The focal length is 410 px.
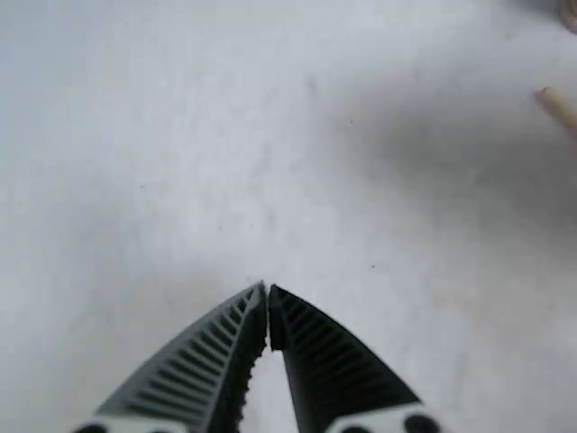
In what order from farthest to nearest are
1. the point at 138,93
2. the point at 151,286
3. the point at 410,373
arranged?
the point at 138,93 → the point at 151,286 → the point at 410,373

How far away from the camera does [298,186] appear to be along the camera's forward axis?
0.188 meters

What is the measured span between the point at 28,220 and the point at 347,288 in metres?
0.162

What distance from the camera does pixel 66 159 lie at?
8.39 inches

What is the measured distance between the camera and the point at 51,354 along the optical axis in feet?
0.604

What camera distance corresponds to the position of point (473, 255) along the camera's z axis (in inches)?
6.57

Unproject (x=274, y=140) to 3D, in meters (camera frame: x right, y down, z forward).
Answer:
(-0.007, -0.036, 0.197)

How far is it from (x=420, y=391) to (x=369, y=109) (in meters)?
0.124

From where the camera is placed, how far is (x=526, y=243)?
16.5 centimetres

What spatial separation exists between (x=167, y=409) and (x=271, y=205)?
0.384ft

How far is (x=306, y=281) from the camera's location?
175 mm

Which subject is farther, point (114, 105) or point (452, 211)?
point (114, 105)

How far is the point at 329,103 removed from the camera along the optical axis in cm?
19.8

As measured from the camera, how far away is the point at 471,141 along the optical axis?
18.1cm

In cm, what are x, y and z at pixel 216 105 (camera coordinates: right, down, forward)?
(-3.7, -5.6, 20.8)

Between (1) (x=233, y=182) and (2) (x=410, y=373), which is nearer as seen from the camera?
(2) (x=410, y=373)

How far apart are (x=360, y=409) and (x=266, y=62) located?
6.94 inches

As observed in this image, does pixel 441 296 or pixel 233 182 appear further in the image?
pixel 233 182

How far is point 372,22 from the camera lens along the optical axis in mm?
207

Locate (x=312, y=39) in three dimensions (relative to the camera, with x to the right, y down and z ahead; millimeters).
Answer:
(12, -91, 210)

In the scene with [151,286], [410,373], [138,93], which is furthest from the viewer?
[138,93]

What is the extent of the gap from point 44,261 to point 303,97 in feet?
0.488

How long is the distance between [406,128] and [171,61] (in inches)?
5.08
